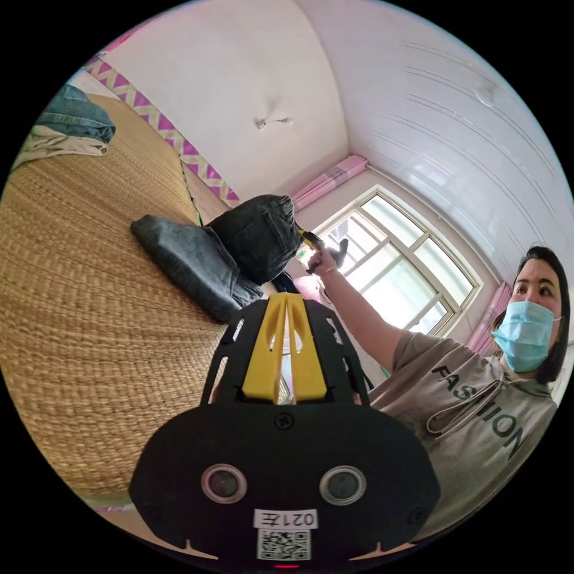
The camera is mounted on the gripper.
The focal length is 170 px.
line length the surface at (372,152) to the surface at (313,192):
1.32 m
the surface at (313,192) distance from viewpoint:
2.43 m
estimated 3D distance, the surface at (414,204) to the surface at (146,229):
3.17 m
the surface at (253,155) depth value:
1.84 m
